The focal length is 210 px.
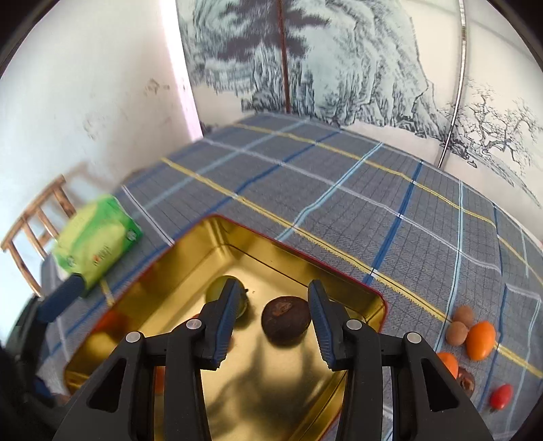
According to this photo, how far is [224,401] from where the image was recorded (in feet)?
0.40

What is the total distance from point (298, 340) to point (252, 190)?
21.2cm

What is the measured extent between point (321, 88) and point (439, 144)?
37.0cm

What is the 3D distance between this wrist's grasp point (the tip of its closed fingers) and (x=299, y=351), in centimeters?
7.2

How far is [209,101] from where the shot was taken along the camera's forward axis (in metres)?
0.74

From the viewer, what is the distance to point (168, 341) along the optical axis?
0.215 ft

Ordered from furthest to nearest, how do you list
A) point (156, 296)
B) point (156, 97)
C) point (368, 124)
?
point (156, 97), point (368, 124), point (156, 296)

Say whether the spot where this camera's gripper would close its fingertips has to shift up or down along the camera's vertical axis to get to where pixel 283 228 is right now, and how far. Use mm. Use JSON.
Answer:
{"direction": "up", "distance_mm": 38}

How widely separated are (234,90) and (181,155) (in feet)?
1.40

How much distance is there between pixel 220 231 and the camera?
0.669 ft

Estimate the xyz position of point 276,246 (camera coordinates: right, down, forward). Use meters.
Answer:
(0.003, 0.014, 0.172)

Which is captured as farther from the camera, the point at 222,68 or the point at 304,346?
the point at 222,68

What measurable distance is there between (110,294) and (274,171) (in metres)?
0.30

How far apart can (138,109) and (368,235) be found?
0.98m

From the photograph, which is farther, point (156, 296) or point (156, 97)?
point (156, 97)

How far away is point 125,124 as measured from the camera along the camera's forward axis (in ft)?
2.14

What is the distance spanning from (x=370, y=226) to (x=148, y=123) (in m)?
0.98

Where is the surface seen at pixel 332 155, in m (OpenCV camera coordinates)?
(0.111, -0.138, 0.361)

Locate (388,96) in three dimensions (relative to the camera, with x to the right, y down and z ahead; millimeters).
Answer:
(300, -348, 399)

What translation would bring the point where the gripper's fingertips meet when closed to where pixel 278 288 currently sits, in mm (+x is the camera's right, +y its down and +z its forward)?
(4, 19, 63)

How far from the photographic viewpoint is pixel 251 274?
20.4 cm

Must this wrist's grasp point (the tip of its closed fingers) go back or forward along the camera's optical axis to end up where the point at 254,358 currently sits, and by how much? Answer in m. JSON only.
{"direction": "forward", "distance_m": 0.020}

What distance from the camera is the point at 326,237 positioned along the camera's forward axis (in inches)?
9.11

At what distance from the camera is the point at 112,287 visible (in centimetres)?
19.5

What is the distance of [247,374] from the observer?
0.460 feet

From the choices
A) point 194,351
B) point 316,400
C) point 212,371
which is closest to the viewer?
point 194,351
